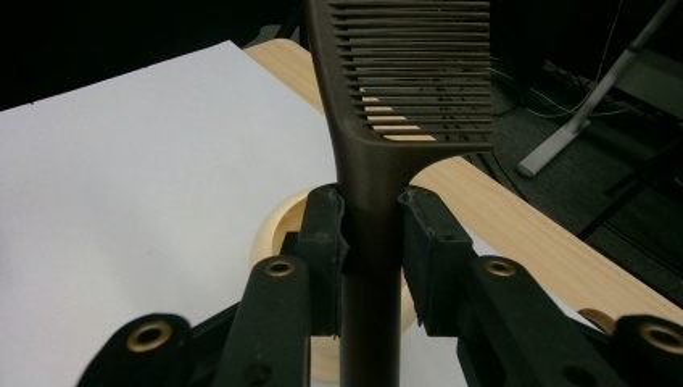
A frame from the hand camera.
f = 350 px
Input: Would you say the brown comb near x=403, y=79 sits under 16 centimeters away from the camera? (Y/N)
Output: Y
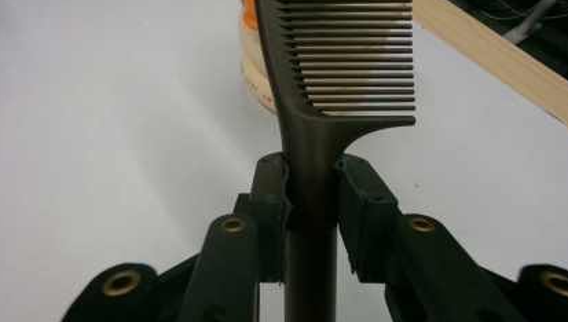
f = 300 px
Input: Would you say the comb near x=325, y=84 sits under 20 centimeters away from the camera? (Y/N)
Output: Y
